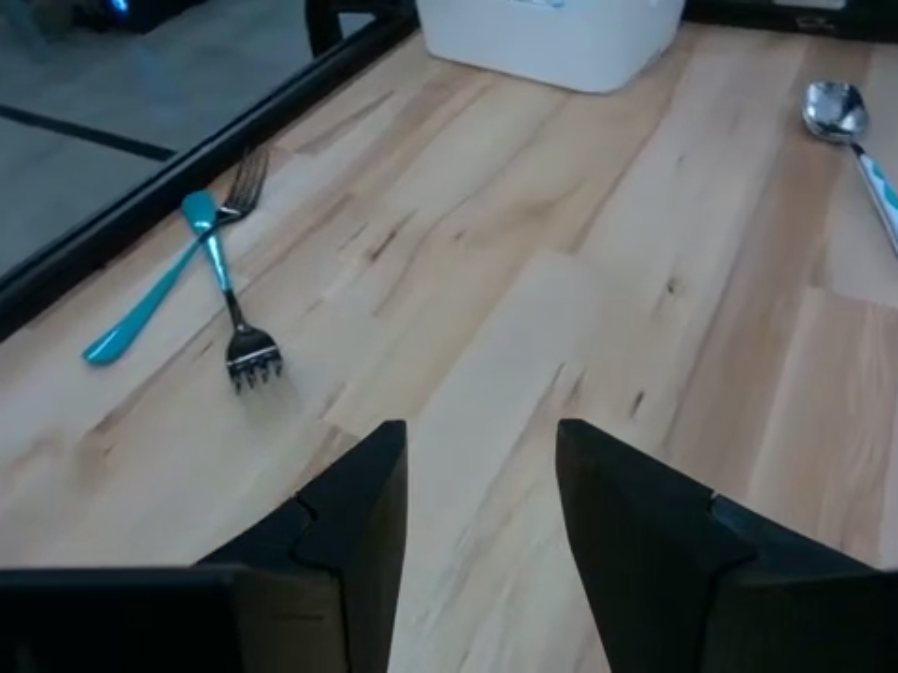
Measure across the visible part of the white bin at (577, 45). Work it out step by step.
Physical size ≈ 19.0 cm
Edges: (427, 46), (666, 46)
Size in pixels = 666 - 427 = 239 px
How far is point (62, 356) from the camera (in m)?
0.32
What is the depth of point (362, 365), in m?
0.29
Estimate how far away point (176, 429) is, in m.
0.28
